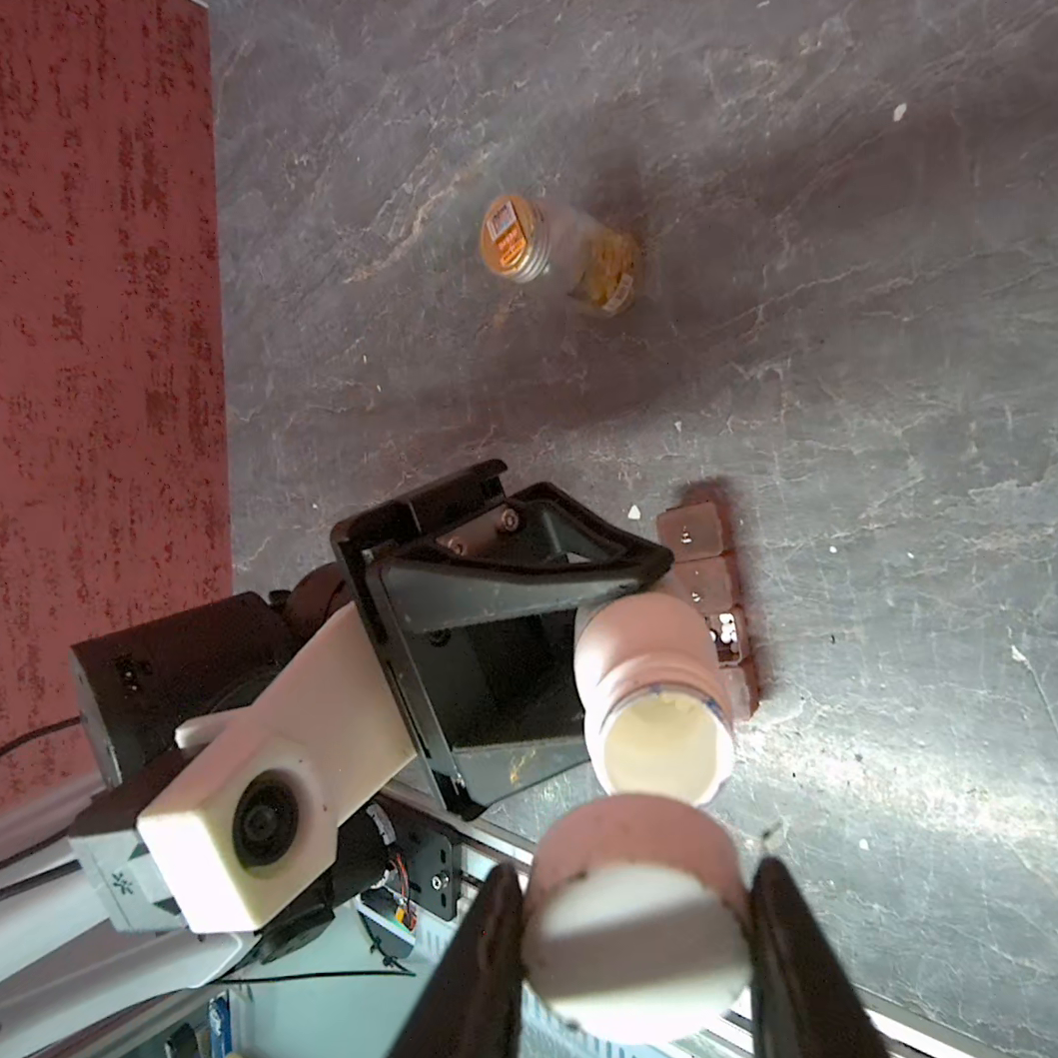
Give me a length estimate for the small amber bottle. about 94 mm
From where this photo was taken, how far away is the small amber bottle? about 343 mm
